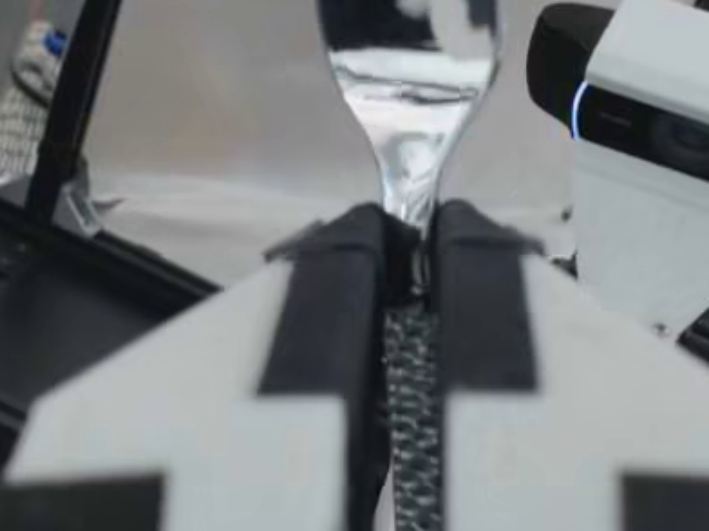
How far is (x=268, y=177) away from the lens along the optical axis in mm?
793

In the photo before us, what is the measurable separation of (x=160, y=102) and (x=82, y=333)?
0.158m

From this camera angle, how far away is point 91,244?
2.417ft

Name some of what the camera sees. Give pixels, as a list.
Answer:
- white mount [708,118]
- fork [404,64]

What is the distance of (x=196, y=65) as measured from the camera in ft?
2.393

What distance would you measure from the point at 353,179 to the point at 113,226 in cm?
16.7

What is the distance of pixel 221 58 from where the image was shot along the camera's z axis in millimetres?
730

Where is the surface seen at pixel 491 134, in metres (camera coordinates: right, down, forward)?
(0.092, -0.088, 0.772)

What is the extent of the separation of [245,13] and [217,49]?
30mm

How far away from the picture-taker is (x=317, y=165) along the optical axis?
2.599ft

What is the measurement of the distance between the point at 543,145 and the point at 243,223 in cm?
21.2

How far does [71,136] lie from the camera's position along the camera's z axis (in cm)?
71.6

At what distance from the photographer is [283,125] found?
0.769m

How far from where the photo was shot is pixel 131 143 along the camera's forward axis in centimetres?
75.5

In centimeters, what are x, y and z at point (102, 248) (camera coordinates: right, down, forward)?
(-15.9, -1.1, 73.6)
